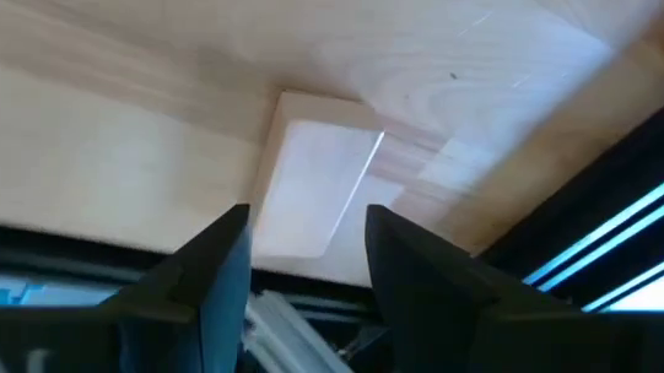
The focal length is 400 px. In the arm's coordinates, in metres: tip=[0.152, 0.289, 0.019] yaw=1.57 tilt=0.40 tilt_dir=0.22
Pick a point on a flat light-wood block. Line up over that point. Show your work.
Flat light-wood block: at (316, 182)
Where the gripper would land: (303, 164)
Error right in the image ≈ 0.004 m
Error up in the image ≈ -0.008 m
Image right, in the arm's axes = (cos(yaw), sin(yaw)) = (cos(1.57), sin(1.57)) = (0.001, 1.000)
Image up, in the arm's axes = (-sin(yaw), cos(yaw)) = (-1.000, 0.001)
Move = error right × image right + error up × image up = 0.004 × (0.001, 1.000) + (-0.008) × (-1.000, 0.001) = (0.008, 0.004) m
Goal = tip + move = (0.152, 0.289) + (0.008, 0.004) = (0.160, 0.293) m
Distance to move = √(0.008² + 0.004²) = 0.009 m
Already lined up (within 0.02 m)? 0.009 < 0.02, so yes
